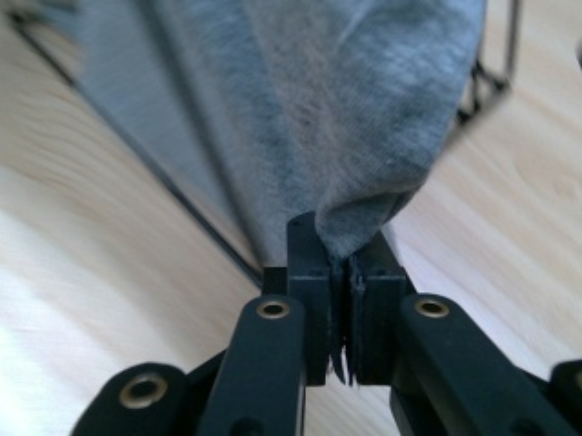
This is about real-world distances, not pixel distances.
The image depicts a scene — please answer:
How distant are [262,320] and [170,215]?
10.1cm

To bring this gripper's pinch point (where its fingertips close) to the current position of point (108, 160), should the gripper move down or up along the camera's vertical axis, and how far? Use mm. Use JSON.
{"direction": "up", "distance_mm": 30}

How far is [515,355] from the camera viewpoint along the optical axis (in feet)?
0.46

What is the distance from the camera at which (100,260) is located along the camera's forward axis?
0.15 metres

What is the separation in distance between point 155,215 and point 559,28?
24.6 cm

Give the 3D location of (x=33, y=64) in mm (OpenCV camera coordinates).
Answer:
(-122, -73, 187)

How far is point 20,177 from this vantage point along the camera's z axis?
0.16 meters

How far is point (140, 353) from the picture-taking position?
0.13 meters

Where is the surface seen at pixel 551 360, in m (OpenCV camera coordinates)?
(0.094, 0.052, 0.140)

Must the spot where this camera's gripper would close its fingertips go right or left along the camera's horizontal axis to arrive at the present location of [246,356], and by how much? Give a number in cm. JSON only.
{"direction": "left", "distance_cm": 1.7}

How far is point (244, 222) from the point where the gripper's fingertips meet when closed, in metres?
0.05

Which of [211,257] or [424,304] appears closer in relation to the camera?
[424,304]

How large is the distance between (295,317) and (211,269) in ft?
0.28

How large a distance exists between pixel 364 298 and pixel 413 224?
0.308 ft

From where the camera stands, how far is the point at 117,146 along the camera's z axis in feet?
0.56

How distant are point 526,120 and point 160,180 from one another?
0.573ft

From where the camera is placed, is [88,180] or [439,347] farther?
[88,180]

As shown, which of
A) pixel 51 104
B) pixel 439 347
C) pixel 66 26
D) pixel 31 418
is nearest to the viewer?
pixel 439 347

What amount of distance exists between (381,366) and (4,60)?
0.703 ft

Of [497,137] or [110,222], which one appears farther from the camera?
[497,137]

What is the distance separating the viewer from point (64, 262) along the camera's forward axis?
14.6 cm

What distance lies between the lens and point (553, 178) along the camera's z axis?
6.97 inches

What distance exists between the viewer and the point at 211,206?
6.25 inches

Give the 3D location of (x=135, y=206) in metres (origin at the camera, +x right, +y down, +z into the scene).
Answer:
(-0.062, -0.005, 0.158)

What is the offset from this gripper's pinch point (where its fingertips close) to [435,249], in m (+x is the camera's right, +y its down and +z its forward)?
(0.048, 0.006, 0.045)

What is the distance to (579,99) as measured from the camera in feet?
0.66

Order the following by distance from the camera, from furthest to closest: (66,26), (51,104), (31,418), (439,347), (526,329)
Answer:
(66,26), (51,104), (526,329), (31,418), (439,347)
